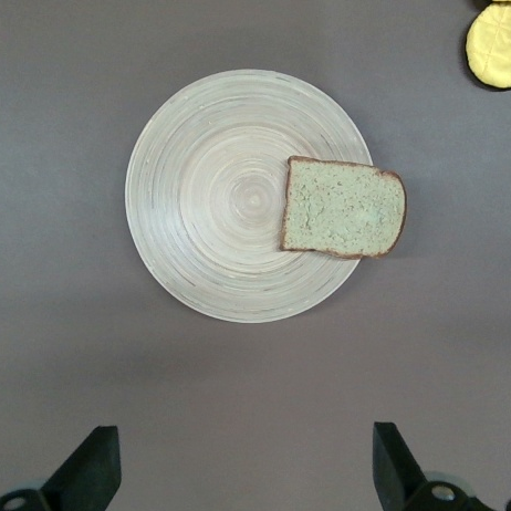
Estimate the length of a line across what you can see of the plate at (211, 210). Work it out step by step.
Physical size ≈ 30.6 cm
Edges: (228, 321), (261, 70)
Size in the image = √((261 − 228)² + (321 − 70)²) = 253 px
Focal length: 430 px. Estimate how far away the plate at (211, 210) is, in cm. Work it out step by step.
Depth = focal length × physical size ÷ size in the image = 430 × 30.6 ÷ 253 = 52.0 cm
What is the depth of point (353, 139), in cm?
50.8
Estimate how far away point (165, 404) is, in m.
0.593
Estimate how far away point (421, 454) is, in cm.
59.7
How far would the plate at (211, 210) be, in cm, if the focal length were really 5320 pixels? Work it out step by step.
Depth = focal length × physical size ÷ size in the image = 5320 × 30.6 ÷ 253 = 643.4 cm
